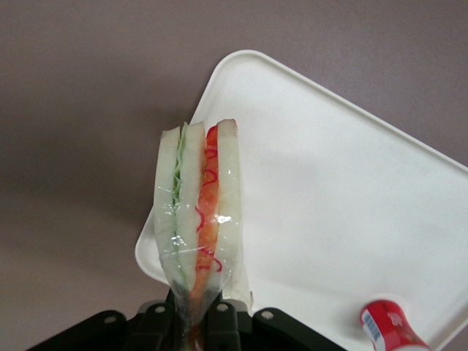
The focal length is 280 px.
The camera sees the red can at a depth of 11.7 in.
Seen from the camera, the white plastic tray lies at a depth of 11.8 in.
